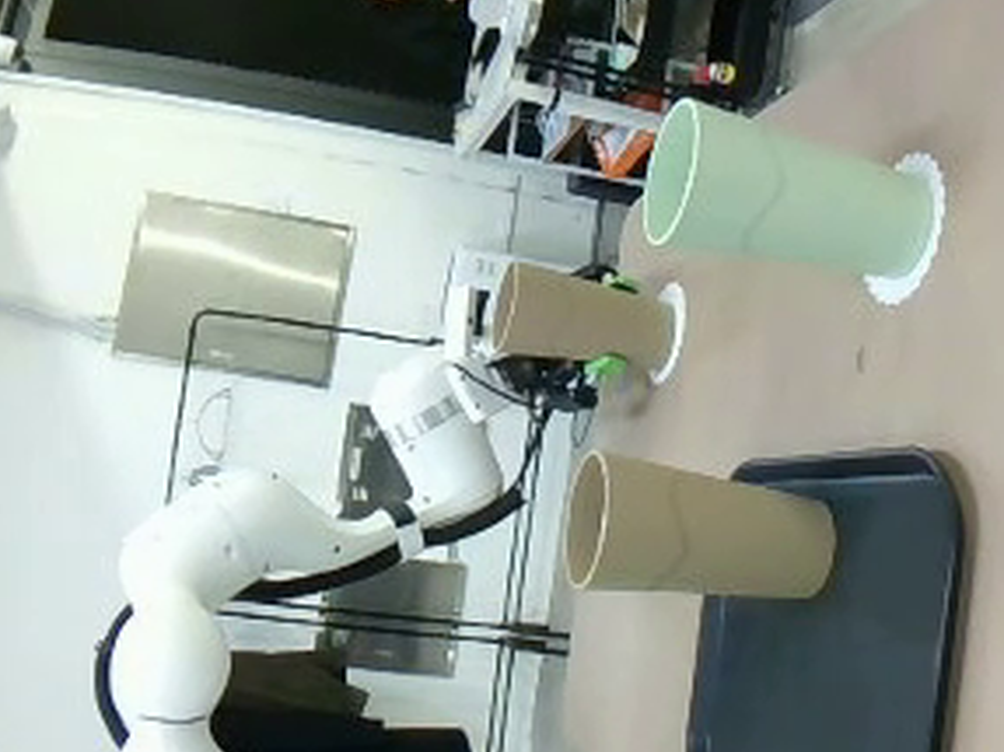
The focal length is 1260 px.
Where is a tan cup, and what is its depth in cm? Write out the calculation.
Position in the image: (648, 529)
Edges: (569, 516), (830, 563)
Apparent span = √((830 − 569)² + (563 − 516)²) = 265 px
Physical span ≈ 17.0 cm
Distance = focal length × physical span / apparent span = 1260 × 17.0 / 265 = 80.8 cm
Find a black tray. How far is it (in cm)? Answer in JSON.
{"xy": [820, 697], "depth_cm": 78.9}
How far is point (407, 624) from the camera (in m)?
4.591
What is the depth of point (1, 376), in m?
4.131
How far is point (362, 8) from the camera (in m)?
4.551
